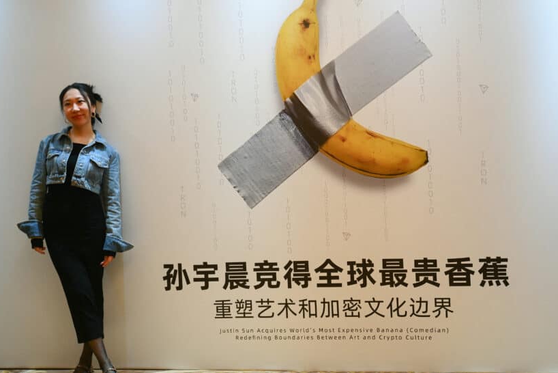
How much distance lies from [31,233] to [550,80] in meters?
2.26

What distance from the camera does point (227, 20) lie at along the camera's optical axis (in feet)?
8.73

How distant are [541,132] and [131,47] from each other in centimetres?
180

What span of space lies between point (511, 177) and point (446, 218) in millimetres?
308

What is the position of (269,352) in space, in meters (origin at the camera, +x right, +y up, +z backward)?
(-0.04, -0.72, -2.64)

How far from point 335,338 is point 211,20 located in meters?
1.48

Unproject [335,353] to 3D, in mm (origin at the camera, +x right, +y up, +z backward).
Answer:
(242, -717, -2584)

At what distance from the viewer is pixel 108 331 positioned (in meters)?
2.74

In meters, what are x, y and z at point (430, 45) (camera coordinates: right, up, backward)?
(0.63, 0.58, -2.51)

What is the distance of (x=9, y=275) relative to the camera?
9.28 ft

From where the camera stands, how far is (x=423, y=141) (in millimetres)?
2512

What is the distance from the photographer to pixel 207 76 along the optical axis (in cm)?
268

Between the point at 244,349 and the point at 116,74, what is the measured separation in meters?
1.35

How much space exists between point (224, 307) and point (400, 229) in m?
0.84

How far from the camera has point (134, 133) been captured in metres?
2.74

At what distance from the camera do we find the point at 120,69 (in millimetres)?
2749

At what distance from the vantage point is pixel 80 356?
109 inches

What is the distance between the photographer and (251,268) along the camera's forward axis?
265cm
